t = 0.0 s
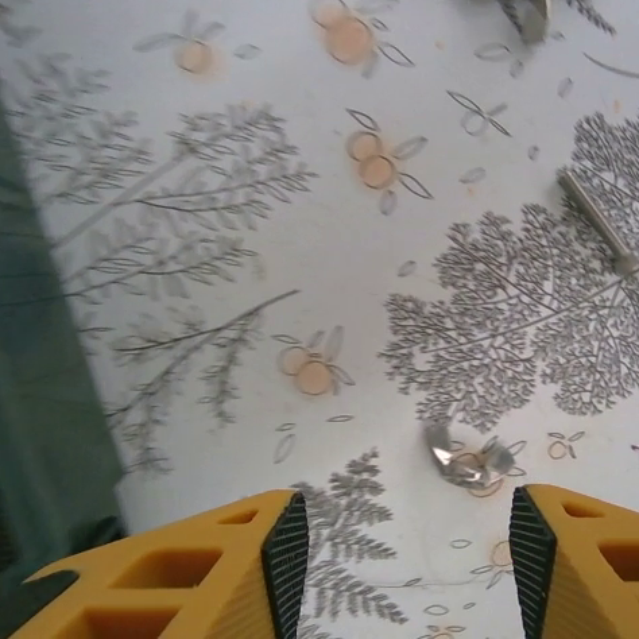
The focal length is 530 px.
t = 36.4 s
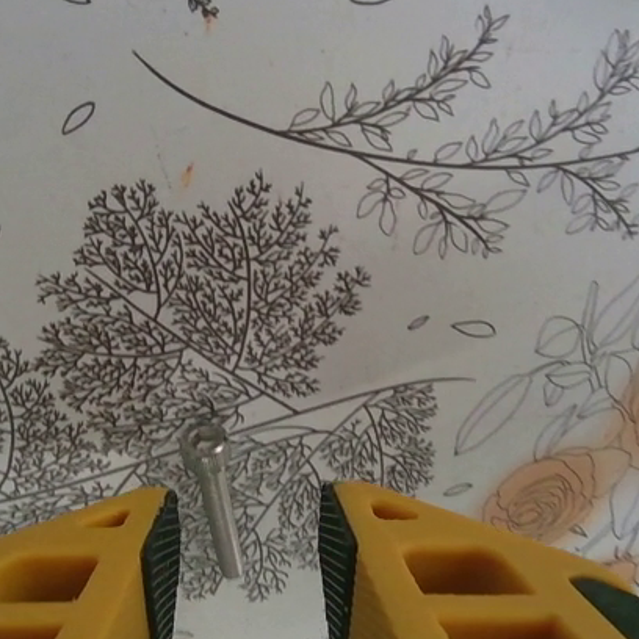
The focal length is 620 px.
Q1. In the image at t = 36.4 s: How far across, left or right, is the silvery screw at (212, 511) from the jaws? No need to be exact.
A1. 7 millimeters left

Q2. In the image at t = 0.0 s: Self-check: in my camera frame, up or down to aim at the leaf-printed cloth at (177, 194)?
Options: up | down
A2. up

